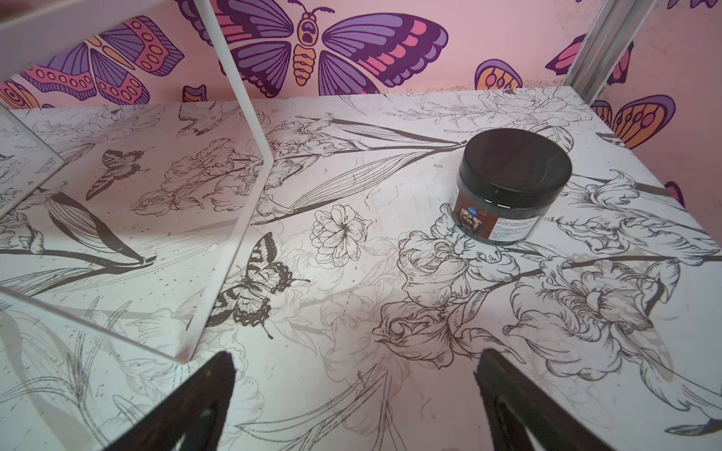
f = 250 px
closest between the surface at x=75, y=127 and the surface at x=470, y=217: The surface at x=470, y=217
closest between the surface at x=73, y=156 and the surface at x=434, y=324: The surface at x=434, y=324
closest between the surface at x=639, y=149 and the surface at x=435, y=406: The surface at x=435, y=406
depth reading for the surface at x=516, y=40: 35.4 cm
